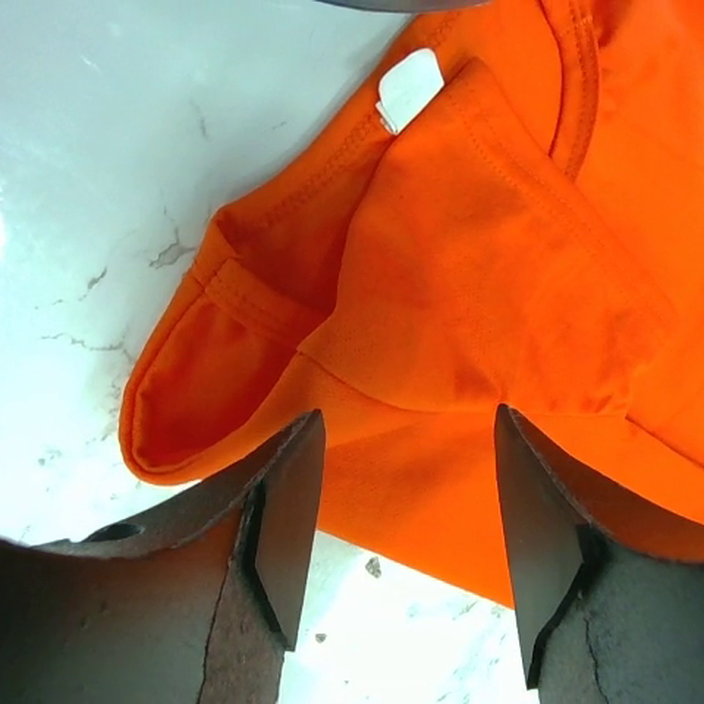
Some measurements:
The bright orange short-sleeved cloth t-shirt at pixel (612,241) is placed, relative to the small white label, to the right in this shot.
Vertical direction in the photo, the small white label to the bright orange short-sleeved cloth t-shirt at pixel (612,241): down.
